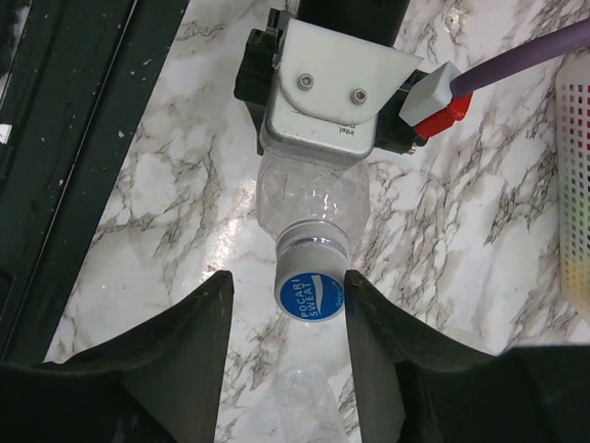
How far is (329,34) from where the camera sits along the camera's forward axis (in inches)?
5.65

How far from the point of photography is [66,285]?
1.233 ft

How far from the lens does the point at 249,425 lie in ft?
1.499

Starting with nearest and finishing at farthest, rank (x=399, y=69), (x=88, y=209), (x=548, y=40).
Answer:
1. (x=548, y=40)
2. (x=399, y=69)
3. (x=88, y=209)

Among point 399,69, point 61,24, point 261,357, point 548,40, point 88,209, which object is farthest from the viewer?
point 261,357

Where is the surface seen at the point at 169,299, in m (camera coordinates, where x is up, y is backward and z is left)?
(-0.077, -0.394, 0.123)

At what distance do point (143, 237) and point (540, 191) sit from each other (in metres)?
0.422

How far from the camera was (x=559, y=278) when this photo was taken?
0.483 metres

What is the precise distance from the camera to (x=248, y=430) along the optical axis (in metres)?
0.459

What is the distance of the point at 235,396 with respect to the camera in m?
0.442

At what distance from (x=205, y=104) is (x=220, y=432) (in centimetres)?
35.5

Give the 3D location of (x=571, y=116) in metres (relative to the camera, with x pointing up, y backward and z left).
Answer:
(0.102, -0.381, -0.267)

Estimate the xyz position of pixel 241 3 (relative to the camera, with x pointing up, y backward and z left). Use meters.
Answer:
(0.179, -0.332, 0.044)

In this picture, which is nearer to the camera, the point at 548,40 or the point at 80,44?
the point at 548,40

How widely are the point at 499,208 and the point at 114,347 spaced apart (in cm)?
44.3

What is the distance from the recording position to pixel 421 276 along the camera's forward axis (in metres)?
0.443

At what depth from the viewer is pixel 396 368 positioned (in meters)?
0.064

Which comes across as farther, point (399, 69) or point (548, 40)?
point (399, 69)

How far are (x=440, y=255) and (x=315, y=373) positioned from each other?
0.193 meters

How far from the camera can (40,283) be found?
1.233 ft

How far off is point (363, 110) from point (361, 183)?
50 mm

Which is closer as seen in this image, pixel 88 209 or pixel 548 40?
pixel 548 40

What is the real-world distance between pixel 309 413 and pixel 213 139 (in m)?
0.323
